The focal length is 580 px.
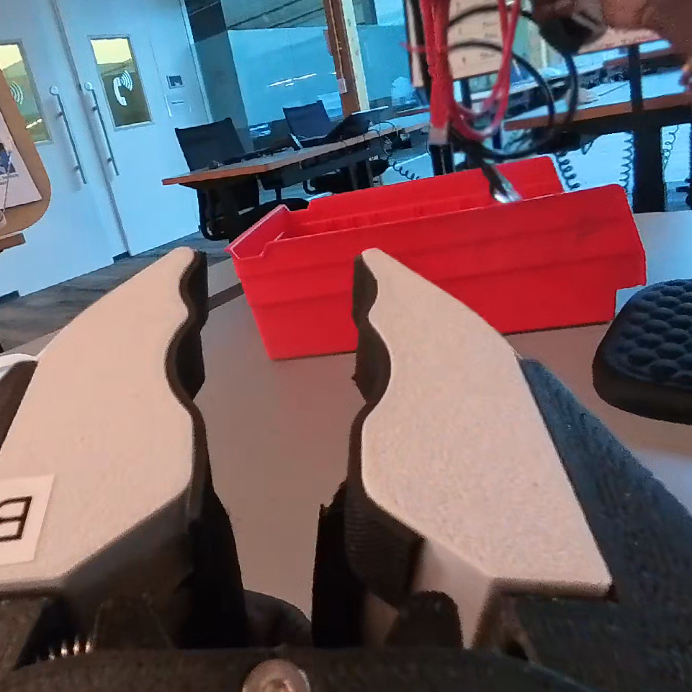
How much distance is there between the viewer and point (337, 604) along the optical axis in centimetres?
23.5

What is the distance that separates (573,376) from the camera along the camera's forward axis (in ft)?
1.257

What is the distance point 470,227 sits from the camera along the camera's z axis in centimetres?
41.2

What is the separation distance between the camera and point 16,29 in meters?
4.193

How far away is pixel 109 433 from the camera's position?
7.8 centimetres

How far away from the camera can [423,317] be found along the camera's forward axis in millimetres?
104

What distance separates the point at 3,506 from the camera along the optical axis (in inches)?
2.66

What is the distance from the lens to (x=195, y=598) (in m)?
0.229

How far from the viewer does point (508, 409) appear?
0.088 meters
